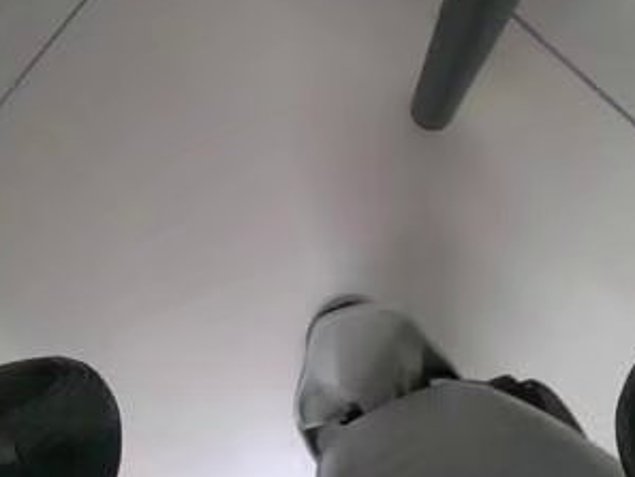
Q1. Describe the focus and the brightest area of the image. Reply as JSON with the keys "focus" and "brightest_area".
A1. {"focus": "soft and slightly blurry", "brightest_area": "bottom of the image"}

Q2. Depth reading at the spot at (x=388, y=18)? (Unit: centimeters)
A2. 59.2 cm or so.

Q3. depth of the floor at (x=35, y=135)
(Unit: centimeters)
A3. It's 61.2 cm away.

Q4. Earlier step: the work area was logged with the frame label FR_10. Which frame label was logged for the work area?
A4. FR_10

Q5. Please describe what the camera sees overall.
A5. The view is mostly a smooth, pale surface crossed by thin dark lines in the upper corners. A dark grey rod-like object with a rounded end comes in from the top right, and a grey object with dark parts sits at the bottom. Dark rounded shapes, likely the gripper's fingers, show at the lower left and right edges.

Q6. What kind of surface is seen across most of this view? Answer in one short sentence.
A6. It is a smooth, pale floor with thin dark lines like tile seams.

